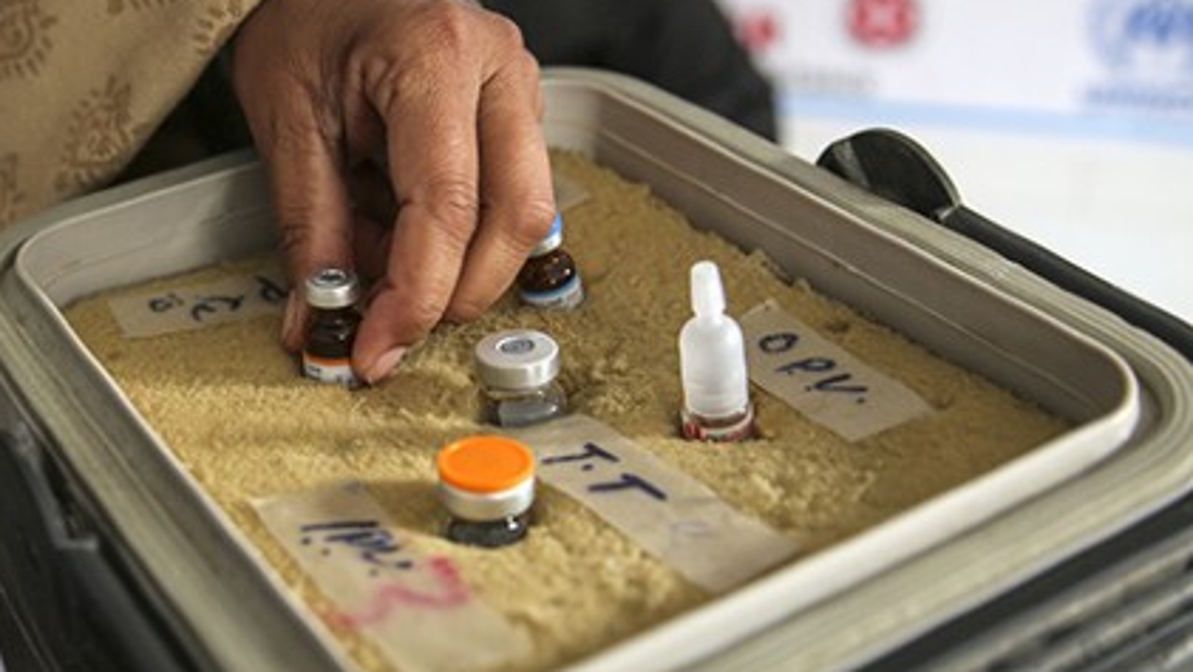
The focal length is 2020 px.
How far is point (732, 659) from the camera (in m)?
0.451
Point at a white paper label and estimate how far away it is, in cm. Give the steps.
Pixel: (389, 582)
Endpoints: (270, 497), (497, 664)
Size in the image = √((497 - 270)² + (664 - 497)²) = 282 px
Real size ≈ 7.0 cm
Distance from the camera = focal length × real size / size in the image = 2020 × 7.0 / 282 = 50.1 cm
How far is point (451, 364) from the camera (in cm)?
60.0
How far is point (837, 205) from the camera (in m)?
0.596
